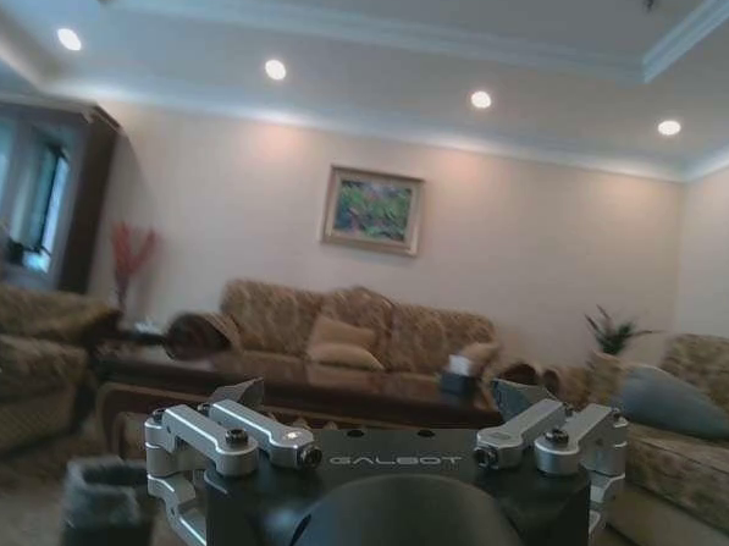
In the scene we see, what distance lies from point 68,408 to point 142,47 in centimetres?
264.4

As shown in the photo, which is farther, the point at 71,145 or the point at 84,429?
the point at 71,145

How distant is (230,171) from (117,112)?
3.563 feet

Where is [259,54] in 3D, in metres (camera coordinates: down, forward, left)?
(-1.554, 3.384, 0.747)

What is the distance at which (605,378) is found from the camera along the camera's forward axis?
253.2cm

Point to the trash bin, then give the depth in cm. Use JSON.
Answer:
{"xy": [103, 509], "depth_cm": 111.1}

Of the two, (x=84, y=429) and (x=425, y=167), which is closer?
(x=84, y=429)

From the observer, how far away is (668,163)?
13.491ft

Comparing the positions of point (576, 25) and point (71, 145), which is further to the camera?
point (71, 145)

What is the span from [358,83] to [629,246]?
260.1 centimetres

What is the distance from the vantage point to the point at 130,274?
3.673m

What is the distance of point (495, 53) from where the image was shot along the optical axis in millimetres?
3056

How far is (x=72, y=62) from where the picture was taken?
387.1 centimetres

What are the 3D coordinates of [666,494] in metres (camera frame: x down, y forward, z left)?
(0.784, 1.686, -1.068)

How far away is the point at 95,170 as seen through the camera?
3686mm

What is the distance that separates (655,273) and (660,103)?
4.643 feet

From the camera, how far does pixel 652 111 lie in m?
3.442

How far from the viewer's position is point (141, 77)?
155.96 inches
